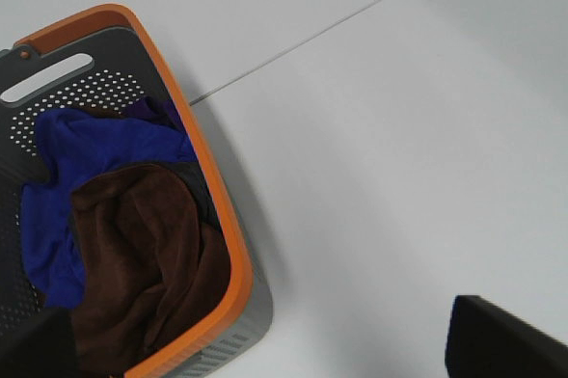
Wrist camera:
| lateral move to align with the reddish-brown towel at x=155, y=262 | left by 0.10 metres |
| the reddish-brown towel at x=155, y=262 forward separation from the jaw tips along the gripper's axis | 0.36 metres |
